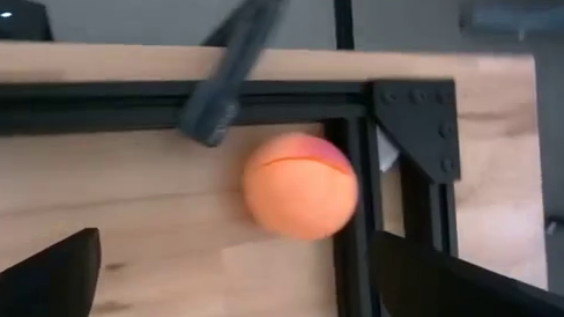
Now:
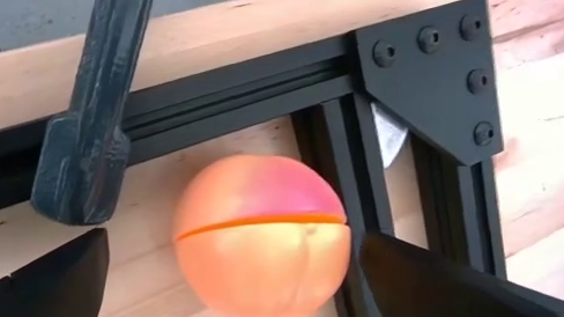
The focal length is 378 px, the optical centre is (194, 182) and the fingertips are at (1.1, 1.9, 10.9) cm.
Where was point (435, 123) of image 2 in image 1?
[417, 149]
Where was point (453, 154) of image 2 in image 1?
[427, 173]
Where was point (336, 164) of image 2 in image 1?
[350, 159]
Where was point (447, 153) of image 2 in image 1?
[424, 171]
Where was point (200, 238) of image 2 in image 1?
[270, 167]
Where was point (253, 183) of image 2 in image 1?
[303, 145]
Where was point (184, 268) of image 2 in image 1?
[250, 192]
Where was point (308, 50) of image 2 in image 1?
[343, 83]
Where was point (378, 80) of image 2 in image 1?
[383, 111]
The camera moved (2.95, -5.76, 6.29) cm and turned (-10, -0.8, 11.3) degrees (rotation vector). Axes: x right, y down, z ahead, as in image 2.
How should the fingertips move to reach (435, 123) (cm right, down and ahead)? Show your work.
In image 1: (417, 149)
Lens distortion: small
With the camera's turn undone = (417, 149) rotated by (10, 0.8, -11.3) degrees = (416, 34)
Parallax in y = 34 - 123 = -89 px
Pixels from centre = 34 - 182 = -148 px
Depth = (focal length × move down - pixels from centre × move ahead) / parallax = (378 × (-5.76) - (-148) × 6.29) / (-89) = (-2177.28 - (-930.92)) / (-89) = -1246.36 / (-89) = 14.0 cm
Right of the camera = (x - centre x) × depth / focal length = (435 - 194) × 14.0 / 378 = 8.9 cm
Down from the camera = (y - centre y) × depth / focal length = (123 - 182) × 14.0 / 378 = -2.2 cm
From the fingertips = (right, down, depth) - fingertips = (8.9, -2.2, 14.0) - (1.1, 1.9, 10.9) = (7.8, -4.1, 3.1) cm
Is that point where the fingertips would close? no
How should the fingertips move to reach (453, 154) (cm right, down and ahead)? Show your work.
In image 1: (427, 173)
Lens distortion: small
With the camera's turn undone = (427, 173) rotated by (10, 0.8, -11.3) degrees = (428, 58)
Parallax in y = 58 - 154 = -96 px
Pixels from centre = 58 - 182 = -124 px
Depth = (focal length × move down - pixels from centre × move ahead) / parallax = (378 × (-5.76) - (-124) × 6.29) / (-96) = (-2177.28 - (-779.96)) / (-96) = -1397.32 / (-96) = 14.6 cm
Right of the camera = (x - centre x) × depth / focal length = (453 - 194) × 14.6 / 378 = 10.0 cm
Down from the camera = (y - centre y) × depth / focal length = (154 - 182) × 14.6 / 378 = -1.1 cm
From the fingertips = (right, down, depth) - fingertips = (10.0, -1.1, 14.6) - (1.1, 1.9, 10.9) = (8.9, -3.0, 3.7) cm
Is that point where the fingertips would close? no
